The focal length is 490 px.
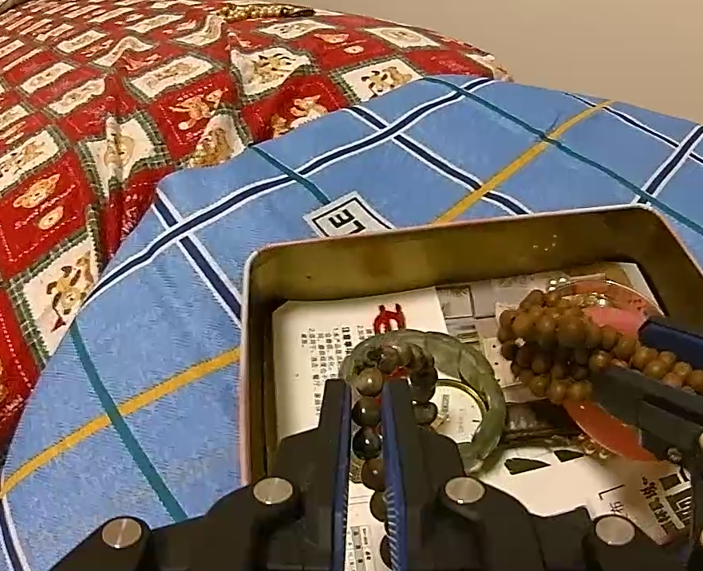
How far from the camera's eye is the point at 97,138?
0.357m

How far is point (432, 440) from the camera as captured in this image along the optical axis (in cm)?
9.8

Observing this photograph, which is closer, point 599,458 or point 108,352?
point 599,458

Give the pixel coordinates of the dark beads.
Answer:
(366, 437)

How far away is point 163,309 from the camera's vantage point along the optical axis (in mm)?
231

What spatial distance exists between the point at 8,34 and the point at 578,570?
1344 mm

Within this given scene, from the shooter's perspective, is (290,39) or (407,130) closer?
(407,130)

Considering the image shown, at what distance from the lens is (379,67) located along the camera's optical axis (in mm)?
434

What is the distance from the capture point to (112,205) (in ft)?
0.992

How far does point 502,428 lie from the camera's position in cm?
17.2

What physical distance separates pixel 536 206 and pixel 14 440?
12.17 inches

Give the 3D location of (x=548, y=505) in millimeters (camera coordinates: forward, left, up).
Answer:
(166, -76, -86)

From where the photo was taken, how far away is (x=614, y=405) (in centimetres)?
12.9

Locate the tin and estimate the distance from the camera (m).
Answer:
[460,238], 0.214 m

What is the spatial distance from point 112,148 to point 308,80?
17.9cm

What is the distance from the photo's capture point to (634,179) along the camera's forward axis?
0.917 feet

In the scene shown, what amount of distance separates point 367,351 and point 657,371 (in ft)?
0.363

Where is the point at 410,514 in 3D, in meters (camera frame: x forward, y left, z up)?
(0.077, -0.010, -0.039)

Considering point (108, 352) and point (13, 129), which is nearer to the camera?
point (108, 352)
